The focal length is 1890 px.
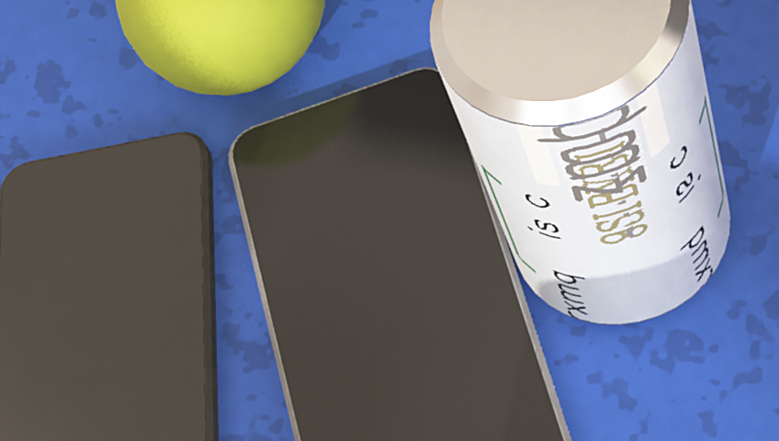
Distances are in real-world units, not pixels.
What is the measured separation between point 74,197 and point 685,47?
9.34 inches

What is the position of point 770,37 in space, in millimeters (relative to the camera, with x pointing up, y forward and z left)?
(58, 597, -120)

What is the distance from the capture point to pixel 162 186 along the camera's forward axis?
0.62 metres

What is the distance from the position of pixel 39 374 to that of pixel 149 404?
40mm

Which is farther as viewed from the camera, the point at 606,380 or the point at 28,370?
the point at 28,370

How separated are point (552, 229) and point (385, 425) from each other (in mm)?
86

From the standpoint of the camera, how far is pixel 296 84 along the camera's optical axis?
633mm

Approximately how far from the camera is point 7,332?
604mm

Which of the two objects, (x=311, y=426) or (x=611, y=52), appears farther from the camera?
(x=311, y=426)

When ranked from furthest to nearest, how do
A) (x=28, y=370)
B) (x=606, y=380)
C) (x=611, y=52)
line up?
(x=28, y=370), (x=606, y=380), (x=611, y=52)

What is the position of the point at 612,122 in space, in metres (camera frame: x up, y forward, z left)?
(0.024, 0.464, -0.055)

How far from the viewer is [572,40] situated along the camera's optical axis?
467mm

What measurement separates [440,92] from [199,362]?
0.380 ft

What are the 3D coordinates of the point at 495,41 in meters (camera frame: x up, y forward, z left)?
(0.045, 0.472, -0.026)

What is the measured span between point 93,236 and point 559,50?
0.21 meters

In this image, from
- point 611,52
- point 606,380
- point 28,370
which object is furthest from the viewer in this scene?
point 28,370

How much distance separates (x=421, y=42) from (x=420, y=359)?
120 mm

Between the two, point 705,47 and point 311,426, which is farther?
point 705,47

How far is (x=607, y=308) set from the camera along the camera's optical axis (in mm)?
548

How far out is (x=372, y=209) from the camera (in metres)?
0.59

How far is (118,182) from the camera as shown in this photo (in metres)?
0.62

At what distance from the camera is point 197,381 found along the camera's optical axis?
0.58 m

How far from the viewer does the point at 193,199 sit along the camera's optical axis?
2.004ft
